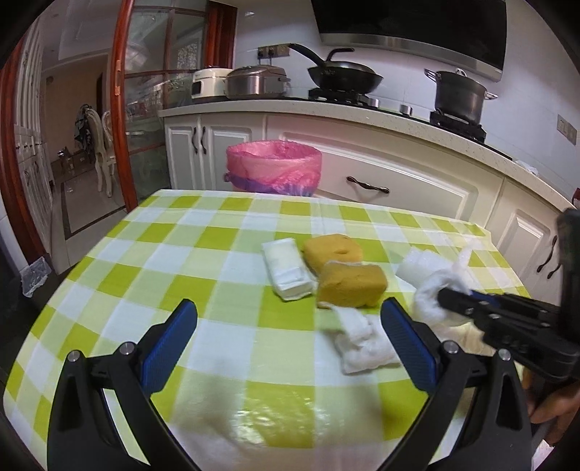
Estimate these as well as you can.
distance from camera to the bin near (274, 169) (cm)? Reply in plain English.
=> The bin near (274, 169) lies at roughly 46 cm from the camera.
pixel (428, 268) further than 30 cm from cam
=> No.
Quick one: pixel (148, 255) or pixel (464, 325), which is farther out from the camera? Reply in plain English.
=> Comparing pixel (464, 325) with pixel (148, 255), the object at greater depth is pixel (148, 255).
What depth would a depth sensor at the camera report for pixel (331, 87) (cm)? Reply in plain English.
=> The camera is separated from pixel (331, 87) by 70 cm.
depth of pixel (157, 329)
Answer in cm. Reply in plain English.
=> The depth of pixel (157, 329) is 8 cm.
